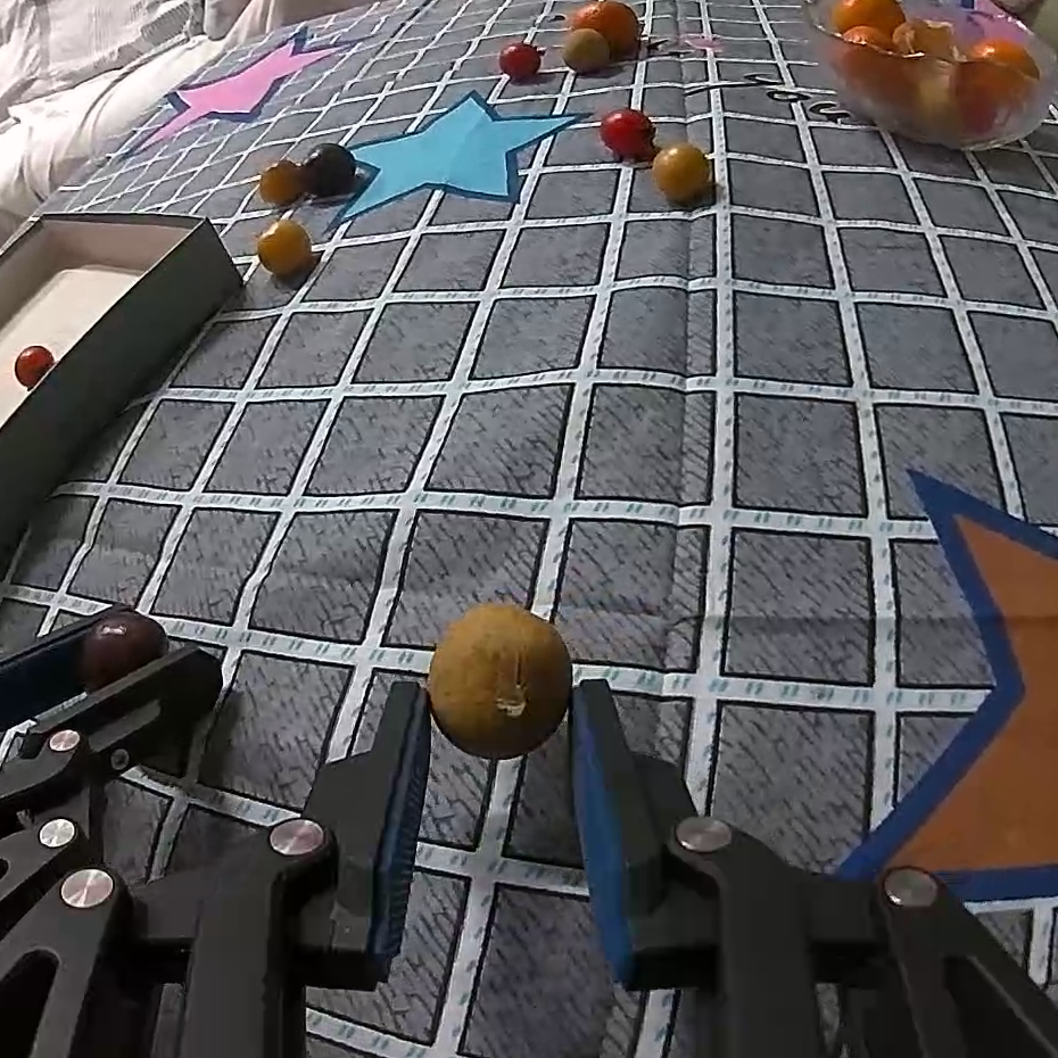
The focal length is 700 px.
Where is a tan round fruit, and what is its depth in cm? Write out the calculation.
Location: (498, 680)
Edge pixels: (461, 750), (538, 617)
Size in pixels = sqrt((538 - 461)^2 + (750 - 617)^2) = 154 px
True size: about 2.6 cm
Distance = focal length * true size / size in pixels = 700 * 2.6 / 154 = 11.8 cm
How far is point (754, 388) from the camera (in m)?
0.177
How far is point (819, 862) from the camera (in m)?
0.112
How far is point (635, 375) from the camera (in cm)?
18.8
